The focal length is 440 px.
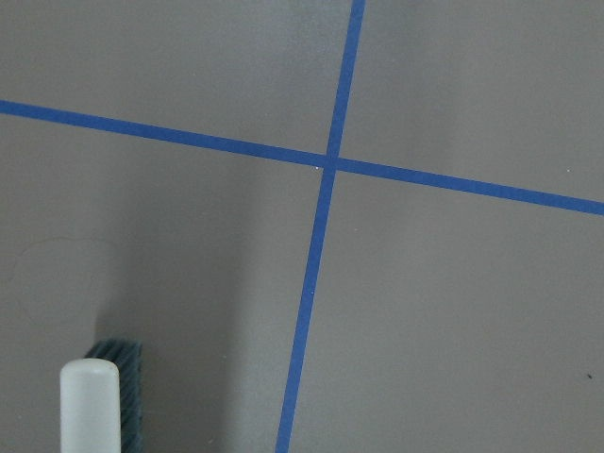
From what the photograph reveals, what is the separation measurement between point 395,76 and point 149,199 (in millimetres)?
213

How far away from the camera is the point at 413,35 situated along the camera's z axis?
1.110 feet

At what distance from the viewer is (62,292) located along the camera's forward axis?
336mm

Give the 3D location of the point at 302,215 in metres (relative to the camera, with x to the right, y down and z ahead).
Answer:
(-0.001, -0.007, 0.339)

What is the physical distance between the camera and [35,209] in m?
0.336

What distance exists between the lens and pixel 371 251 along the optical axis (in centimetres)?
33.9

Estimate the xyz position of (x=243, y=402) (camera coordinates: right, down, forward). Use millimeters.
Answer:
(-47, 138, 339)

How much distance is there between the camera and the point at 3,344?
13.22 inches

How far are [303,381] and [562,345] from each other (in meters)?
0.206

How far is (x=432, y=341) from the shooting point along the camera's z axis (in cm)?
34.0

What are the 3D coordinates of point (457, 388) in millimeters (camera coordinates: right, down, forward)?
(120, 128, 341)

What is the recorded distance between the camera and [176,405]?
0.338 metres

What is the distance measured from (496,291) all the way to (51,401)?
35.6cm

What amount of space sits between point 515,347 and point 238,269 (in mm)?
225

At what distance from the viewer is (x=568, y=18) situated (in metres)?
0.340

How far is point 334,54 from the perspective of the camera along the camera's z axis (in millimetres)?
337

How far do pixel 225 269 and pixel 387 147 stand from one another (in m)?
0.157

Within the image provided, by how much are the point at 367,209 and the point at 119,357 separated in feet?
0.716
